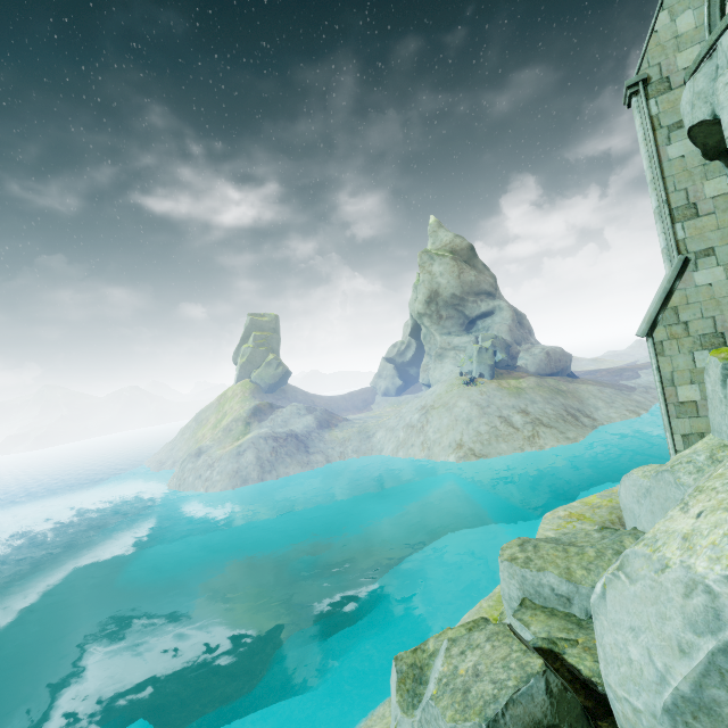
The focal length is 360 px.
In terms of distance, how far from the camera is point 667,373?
957 cm

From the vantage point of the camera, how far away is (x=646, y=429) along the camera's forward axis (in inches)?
1382

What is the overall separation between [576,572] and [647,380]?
55.1 metres

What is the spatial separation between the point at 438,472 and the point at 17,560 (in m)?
58.8

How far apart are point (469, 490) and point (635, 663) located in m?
30.4

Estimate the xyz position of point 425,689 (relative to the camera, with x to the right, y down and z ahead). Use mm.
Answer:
(1029, 5407, 6039)

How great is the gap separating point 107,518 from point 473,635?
203 ft

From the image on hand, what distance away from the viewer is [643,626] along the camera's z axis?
2219 mm

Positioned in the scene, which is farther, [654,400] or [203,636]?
[654,400]

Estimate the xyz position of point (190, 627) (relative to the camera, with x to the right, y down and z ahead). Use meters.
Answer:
(-12.54, 19.04, 26.31)

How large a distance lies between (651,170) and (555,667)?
453 inches

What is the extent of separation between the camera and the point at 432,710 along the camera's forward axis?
17.4 ft

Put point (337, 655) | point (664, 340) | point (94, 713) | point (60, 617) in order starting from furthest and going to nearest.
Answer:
point (60, 617) → point (94, 713) → point (337, 655) → point (664, 340)

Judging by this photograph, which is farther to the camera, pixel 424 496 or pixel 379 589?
pixel 424 496

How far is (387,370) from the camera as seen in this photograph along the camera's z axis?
7181 centimetres

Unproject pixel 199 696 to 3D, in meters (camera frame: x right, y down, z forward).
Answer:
(-8.93, 18.07, 19.77)

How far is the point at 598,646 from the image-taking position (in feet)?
8.14

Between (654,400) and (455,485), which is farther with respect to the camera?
(654,400)

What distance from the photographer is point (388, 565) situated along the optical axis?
2656 centimetres

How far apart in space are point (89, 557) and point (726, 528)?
169 feet

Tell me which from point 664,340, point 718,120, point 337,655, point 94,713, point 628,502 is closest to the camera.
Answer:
point 718,120

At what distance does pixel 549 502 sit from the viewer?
2730cm

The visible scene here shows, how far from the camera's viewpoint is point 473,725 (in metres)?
4.63
